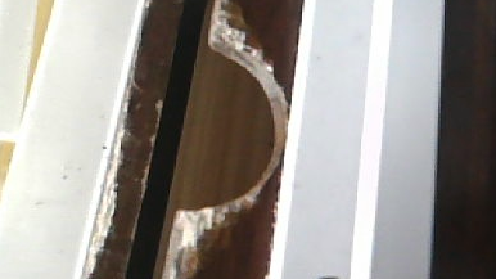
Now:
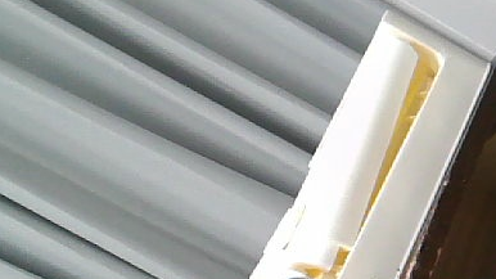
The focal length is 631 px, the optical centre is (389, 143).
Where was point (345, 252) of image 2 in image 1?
[8, 146]
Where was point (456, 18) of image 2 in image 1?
out of view
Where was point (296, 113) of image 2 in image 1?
out of view
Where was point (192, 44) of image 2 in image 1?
out of view
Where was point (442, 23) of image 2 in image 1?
out of view
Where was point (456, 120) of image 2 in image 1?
out of view
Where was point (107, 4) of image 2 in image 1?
out of view
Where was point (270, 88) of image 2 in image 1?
out of view
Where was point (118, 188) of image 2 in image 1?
out of view
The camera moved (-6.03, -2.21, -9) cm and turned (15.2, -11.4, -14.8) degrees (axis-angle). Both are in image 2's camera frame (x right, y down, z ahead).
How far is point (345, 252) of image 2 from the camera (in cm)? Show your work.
Match in image 1: (8, 146)
Lens distortion: small
With the camera's turn undone = (8, 146) rotated by (-15.2, 11.4, 14.8) degrees = (147, 231)
Parallax in x = 147 - 345 = -198 px
Pixels from centre = 147 - 389 = -242 px
Depth = (focal length × move right - pixels from centre × move ahead) / parallax = (631 × (-6.03) - (-242) × (-9)) / (-198) = (-3804.93 - 2178) / (-198) = -5982.93 / (-198) = 30.2 cm
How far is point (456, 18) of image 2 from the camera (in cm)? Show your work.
Match in image 1: out of view, so can't triangulate
Estimated depth ≈ 123.3 cm
